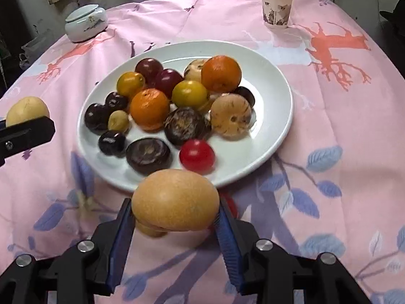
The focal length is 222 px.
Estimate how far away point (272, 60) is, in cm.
29.7
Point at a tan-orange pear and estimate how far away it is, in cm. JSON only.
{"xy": [176, 198], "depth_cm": 9.4}
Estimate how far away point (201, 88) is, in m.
0.234
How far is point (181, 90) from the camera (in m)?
0.238
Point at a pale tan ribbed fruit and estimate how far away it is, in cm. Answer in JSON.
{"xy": [230, 115], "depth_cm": 20.2}
